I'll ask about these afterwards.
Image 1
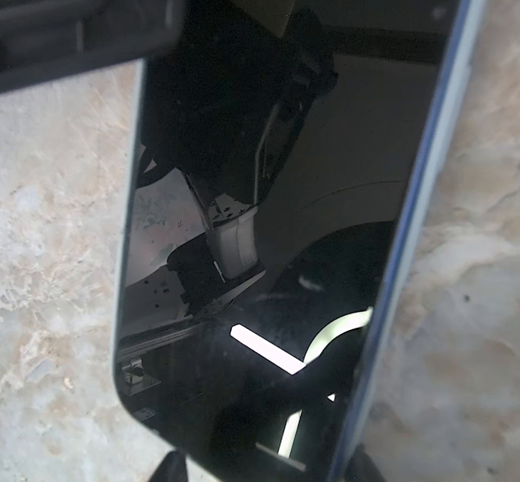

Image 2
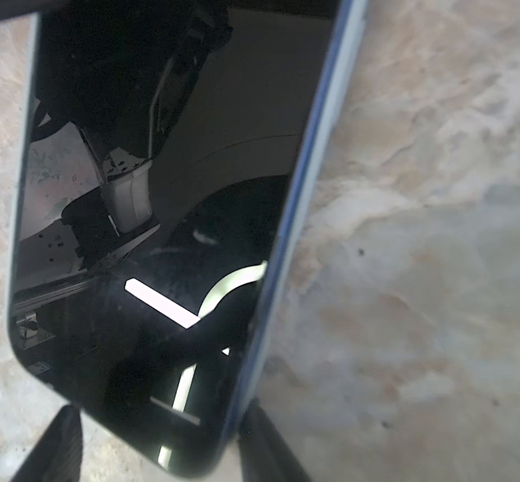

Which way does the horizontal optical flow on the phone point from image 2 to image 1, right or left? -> Right
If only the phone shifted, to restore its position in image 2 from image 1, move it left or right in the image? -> Left
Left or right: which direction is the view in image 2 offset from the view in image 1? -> Right
